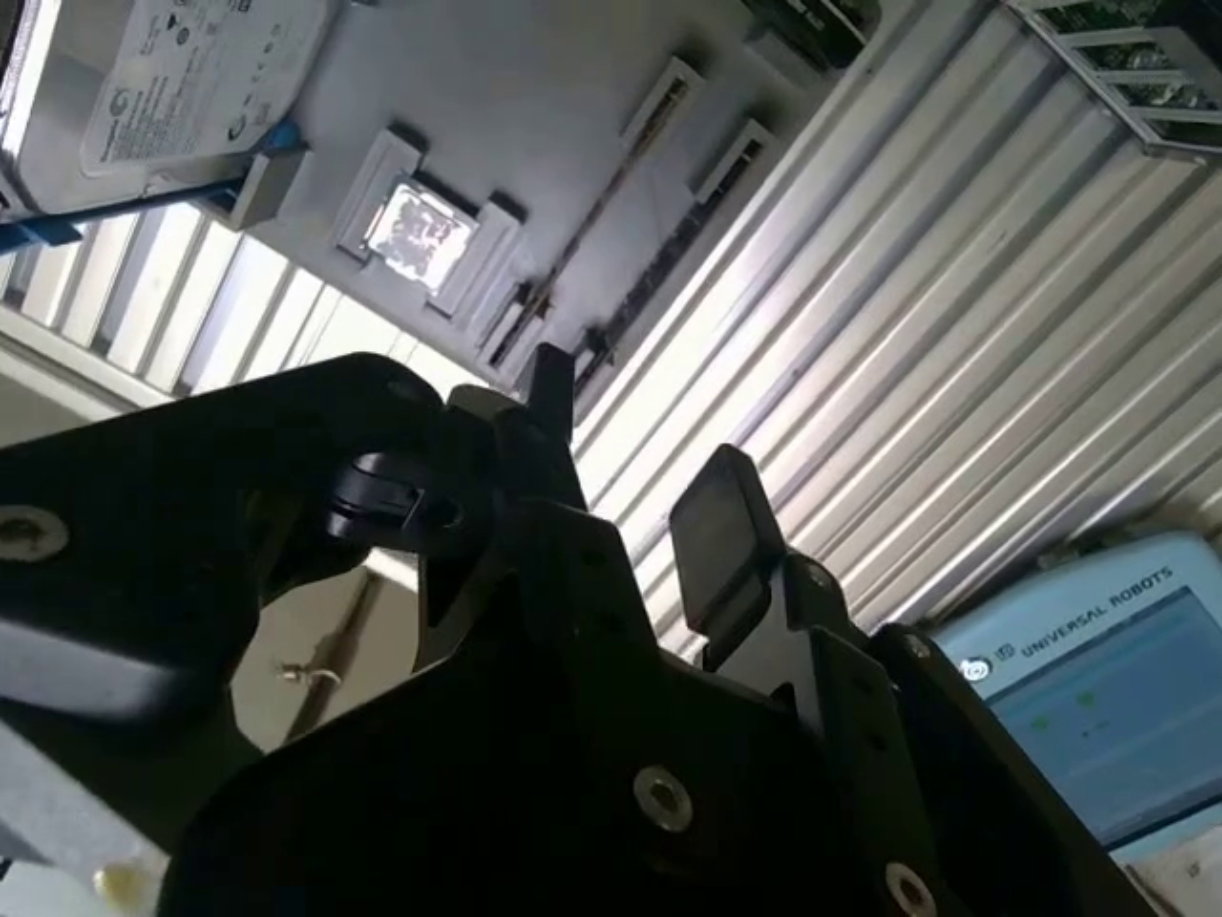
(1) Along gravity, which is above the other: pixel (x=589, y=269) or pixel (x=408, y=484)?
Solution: It's pixel (x=408, y=484).
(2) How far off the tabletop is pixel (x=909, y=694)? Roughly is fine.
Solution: It's 0.25 m up.
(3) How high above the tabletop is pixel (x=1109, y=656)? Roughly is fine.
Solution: It's 0.04 m up.
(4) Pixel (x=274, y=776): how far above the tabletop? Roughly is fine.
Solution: It's 0.29 m up.
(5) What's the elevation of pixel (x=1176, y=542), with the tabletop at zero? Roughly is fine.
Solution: Its height is 0.03 m.
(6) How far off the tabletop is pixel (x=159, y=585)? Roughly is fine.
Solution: Its height is 0.27 m.
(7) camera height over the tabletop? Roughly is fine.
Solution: The camera is at 0.33 m.
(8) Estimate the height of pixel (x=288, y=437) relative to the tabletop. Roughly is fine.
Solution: Its height is 0.25 m.
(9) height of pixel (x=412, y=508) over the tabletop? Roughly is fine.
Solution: Its height is 0.24 m.
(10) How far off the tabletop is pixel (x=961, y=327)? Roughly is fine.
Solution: Its height is 0.00 m.
